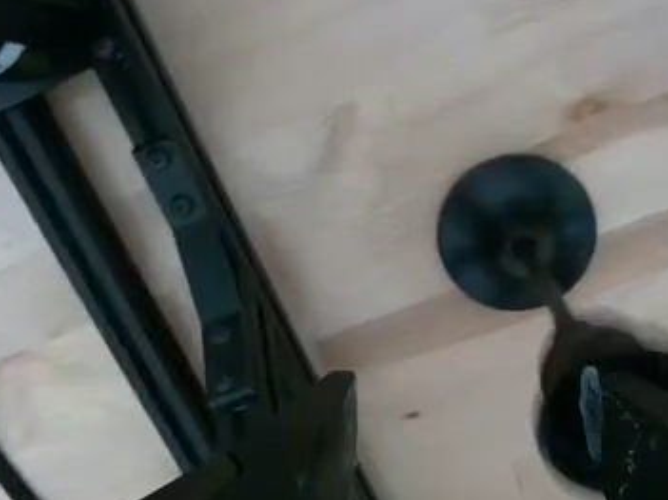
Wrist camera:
**Judging by depth only, is the point at (6,310) nearer to the viewer than the dark frame rail at (185,259)? (Y/N)**
N.

**Give me the depth of the point at (501,234). In centimeters, please.**
Depth: 26.4 cm.

**What's the straight distance from the dark frame rail at (185,259) over to the point at (484,137) in centimeters?**
About 13.9 cm apart.

**nearer the camera? the point at (6,208) or the point at (484,137)**
The point at (484,137) is nearer the lens.

**Camera distance of the point at (214,109) in centimeters?**
About 28.1 cm.

